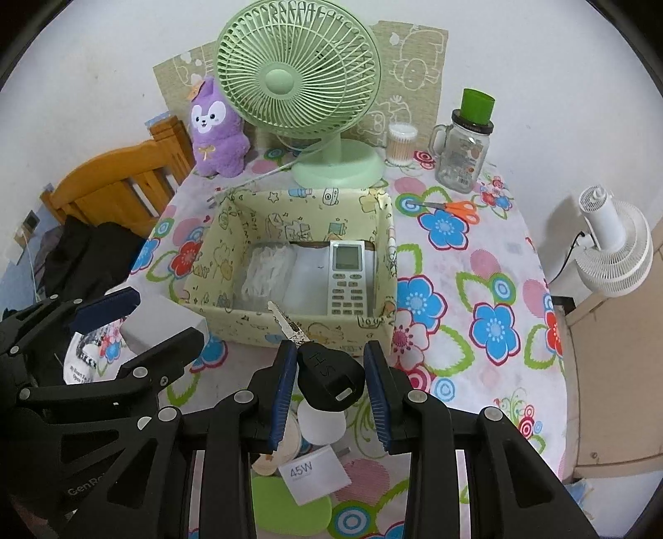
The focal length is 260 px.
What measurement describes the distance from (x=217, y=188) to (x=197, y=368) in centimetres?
35.4

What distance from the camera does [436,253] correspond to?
1.101ft

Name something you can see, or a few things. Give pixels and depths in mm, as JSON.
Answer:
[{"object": "black-headed metal key", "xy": [327, 367], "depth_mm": 115}]

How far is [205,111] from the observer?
14.35 inches

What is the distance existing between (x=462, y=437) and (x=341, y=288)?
0.749ft

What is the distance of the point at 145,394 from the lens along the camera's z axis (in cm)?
7.7

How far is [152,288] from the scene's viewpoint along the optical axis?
0.343 m

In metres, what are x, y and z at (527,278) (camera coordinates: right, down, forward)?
(0.301, -0.008, 0.303)

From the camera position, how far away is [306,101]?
239 mm

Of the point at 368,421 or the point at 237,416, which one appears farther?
the point at 368,421

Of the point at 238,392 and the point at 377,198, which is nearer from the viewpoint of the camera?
the point at 238,392

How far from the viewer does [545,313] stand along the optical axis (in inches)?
10.69

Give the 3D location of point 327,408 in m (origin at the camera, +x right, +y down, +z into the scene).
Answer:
(-0.001, 0.060, 0.112)

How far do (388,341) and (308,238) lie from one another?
6.92 inches

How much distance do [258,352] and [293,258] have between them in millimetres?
127

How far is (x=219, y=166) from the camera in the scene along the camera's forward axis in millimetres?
443

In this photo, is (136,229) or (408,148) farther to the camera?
(136,229)

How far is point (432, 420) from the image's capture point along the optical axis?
0.065 m
